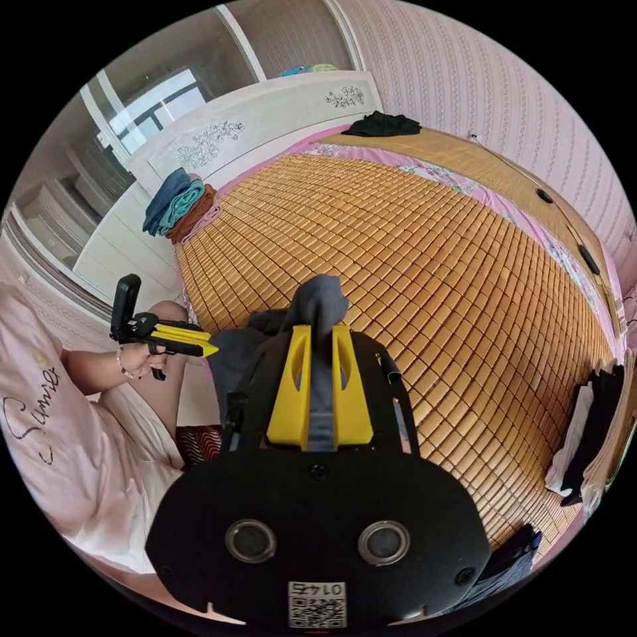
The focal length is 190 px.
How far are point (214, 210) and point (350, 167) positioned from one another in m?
0.57

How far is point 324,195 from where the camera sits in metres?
0.50

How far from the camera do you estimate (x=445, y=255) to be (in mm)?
326

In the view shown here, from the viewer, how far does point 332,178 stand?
21.25 inches

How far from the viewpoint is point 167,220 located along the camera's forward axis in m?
0.49

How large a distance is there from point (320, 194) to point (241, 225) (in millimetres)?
275

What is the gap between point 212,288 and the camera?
43.7 centimetres

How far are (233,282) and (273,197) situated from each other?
0.39 m

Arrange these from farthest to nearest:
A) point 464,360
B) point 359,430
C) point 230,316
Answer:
point 230,316 → point 464,360 → point 359,430

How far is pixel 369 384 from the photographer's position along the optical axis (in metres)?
0.08

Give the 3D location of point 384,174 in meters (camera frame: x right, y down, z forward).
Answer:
(0.226, -0.527, 0.500)

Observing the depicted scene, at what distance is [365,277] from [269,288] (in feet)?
0.66

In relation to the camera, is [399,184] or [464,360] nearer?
[464,360]

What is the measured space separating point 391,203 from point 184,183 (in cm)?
74.7

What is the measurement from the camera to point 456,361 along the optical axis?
246 millimetres

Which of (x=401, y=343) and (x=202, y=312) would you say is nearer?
(x=401, y=343)

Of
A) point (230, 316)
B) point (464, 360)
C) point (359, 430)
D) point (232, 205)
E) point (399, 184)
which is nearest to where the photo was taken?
point (359, 430)

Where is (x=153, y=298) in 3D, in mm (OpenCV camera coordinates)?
(-1399, -232, 1182)

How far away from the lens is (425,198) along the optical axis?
1.351 ft

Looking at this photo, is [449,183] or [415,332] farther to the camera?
[449,183]

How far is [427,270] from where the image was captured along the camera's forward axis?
32.5 centimetres

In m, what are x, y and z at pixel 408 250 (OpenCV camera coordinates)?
(0.190, -0.161, 0.354)

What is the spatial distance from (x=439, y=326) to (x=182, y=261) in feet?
2.67
